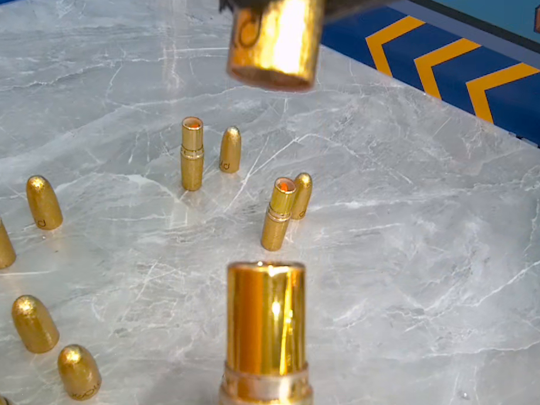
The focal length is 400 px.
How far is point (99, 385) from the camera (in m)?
0.23
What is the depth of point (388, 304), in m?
0.31
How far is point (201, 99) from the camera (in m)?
0.44
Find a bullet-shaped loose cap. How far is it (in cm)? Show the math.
Position in the image: (45, 203)
Endpoints: (35, 175), (51, 230)
Apparent size = √((51 - 35)² + (230 - 175)²) = 57 px
Real size ≈ 4.0 cm
Depth = focal length × real size / apparent size = 400 × 4.0 / 57 = 28.1 cm
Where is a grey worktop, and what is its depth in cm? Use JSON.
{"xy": [415, 290], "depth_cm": 32.3}
